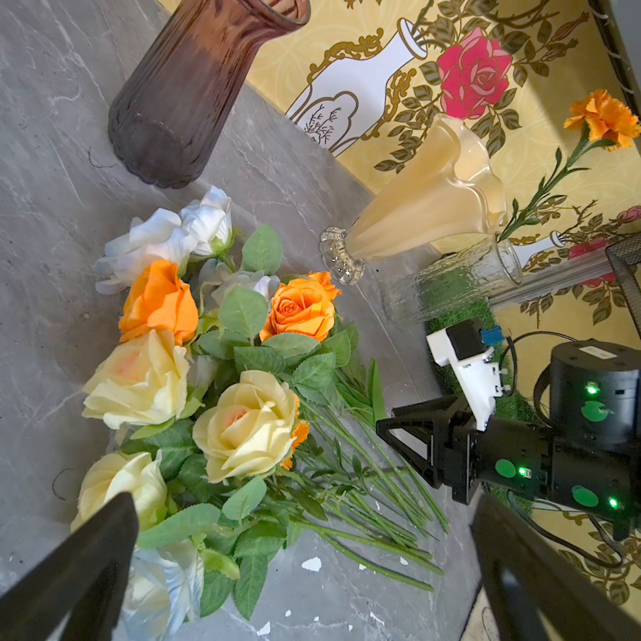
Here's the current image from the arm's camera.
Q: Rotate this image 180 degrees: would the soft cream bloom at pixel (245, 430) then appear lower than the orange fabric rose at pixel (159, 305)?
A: no
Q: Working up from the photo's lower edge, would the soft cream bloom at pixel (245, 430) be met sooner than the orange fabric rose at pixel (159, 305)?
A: yes
